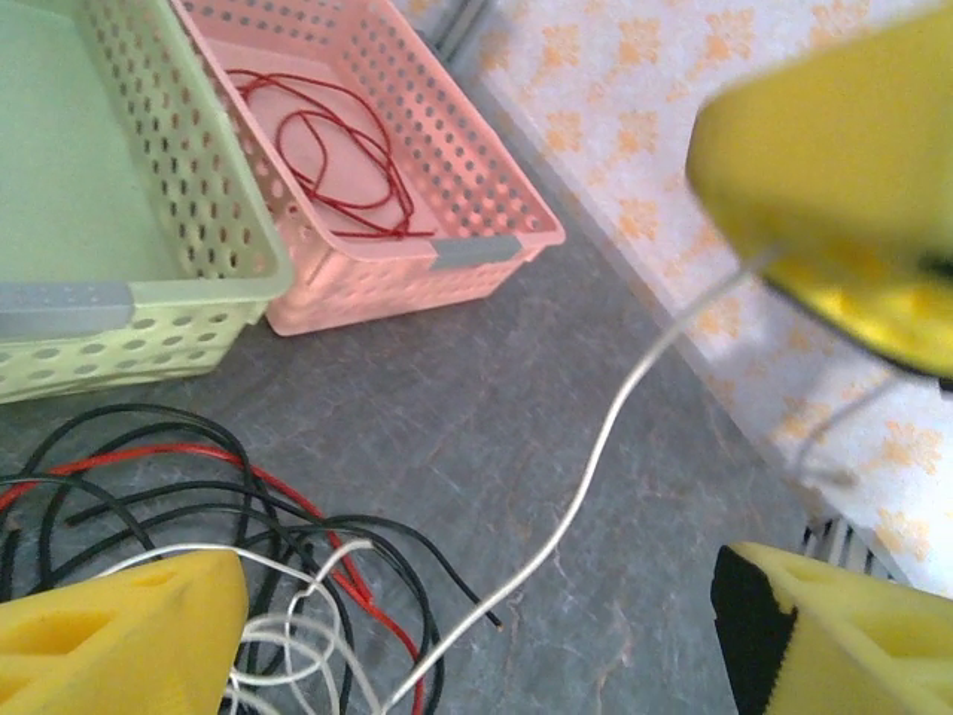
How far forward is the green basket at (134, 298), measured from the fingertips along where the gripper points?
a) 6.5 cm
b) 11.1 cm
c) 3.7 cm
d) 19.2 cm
b
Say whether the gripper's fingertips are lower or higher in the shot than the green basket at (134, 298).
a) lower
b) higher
a
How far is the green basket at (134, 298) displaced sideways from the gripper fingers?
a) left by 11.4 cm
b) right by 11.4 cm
a
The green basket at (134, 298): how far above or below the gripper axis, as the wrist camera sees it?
Up by 0.6 cm
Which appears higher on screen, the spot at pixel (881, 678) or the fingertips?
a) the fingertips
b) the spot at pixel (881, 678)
a
